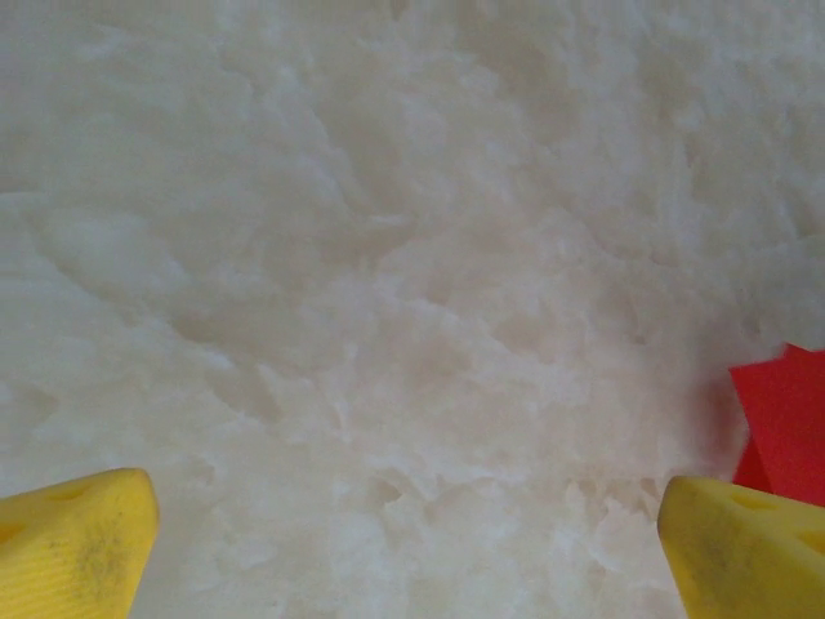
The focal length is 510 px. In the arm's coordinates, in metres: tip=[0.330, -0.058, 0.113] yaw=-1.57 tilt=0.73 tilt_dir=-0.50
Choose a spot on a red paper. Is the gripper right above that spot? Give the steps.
Red paper: at (780, 392)
Going straight down, the gripper lands at: (299, 449)
Gap right in the image ≈ 0.221 m
Gap up in the image ≈ 0.022 m
Image right, in the arm's axes = (cos(yaw), sin(yaw)) = (cos(-1.57), sin(-1.57)) = (0.001, -1.000)
Image up, in the arm's axes = (-sin(yaw), cos(yaw)) = (1.000, 0.001)
Move = gap right × image right + gap up × image up = 0.221 × (0.001, -1.000) + 0.022 × (1.000, 0.001) = (0.022, -0.221) m
New position = tip + move = (0.330, -0.058) + (0.022, -0.221) = (0.352, -0.279) m
Length of the move = √(0.022² + (-0.221)²) = 0.222 m
Lined up (within 0.02 m)? 0.222 ≥ 0.02, so no
